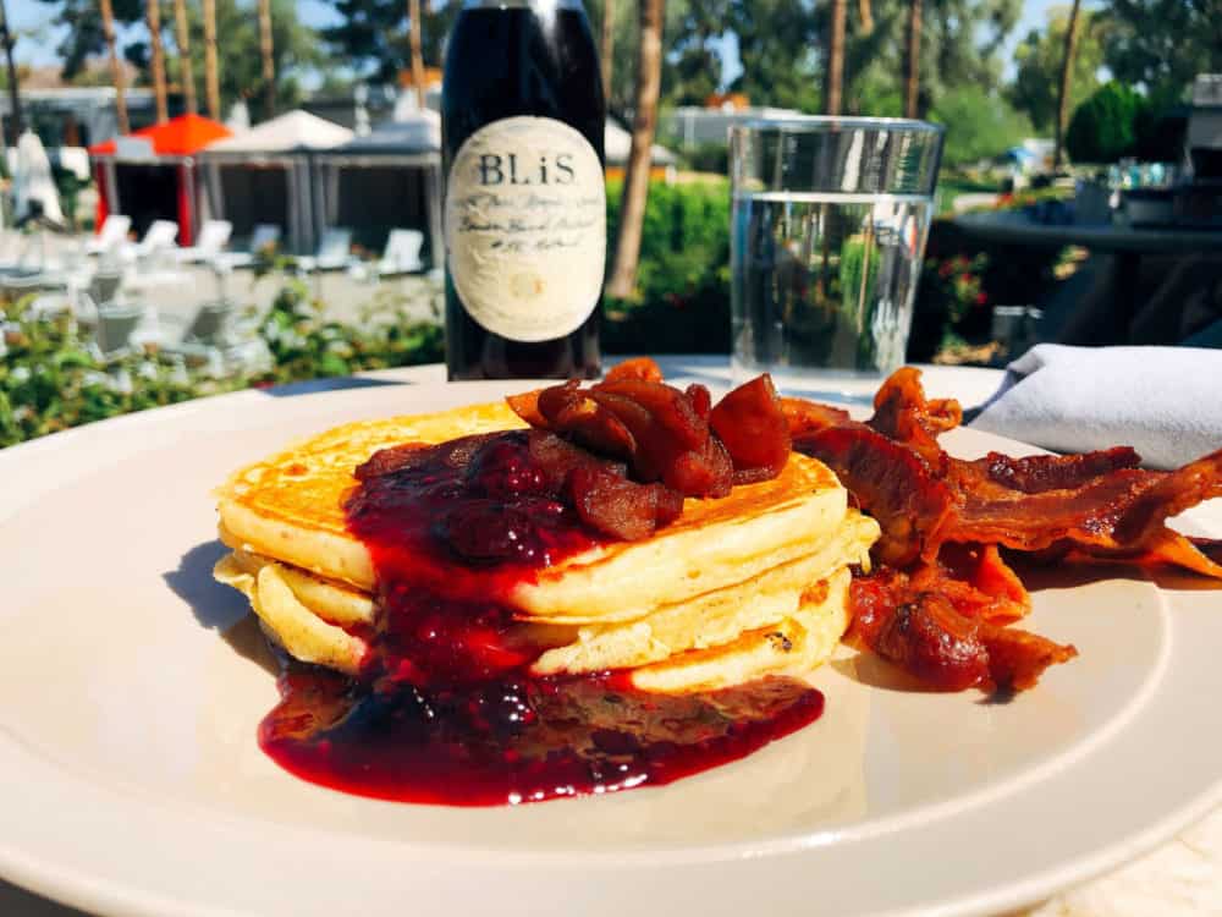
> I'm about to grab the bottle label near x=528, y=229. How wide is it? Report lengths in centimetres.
Just about 5.3 cm.
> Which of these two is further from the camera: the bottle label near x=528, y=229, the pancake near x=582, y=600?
The bottle label is the farther one.
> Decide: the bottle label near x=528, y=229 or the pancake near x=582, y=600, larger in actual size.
I think the pancake.
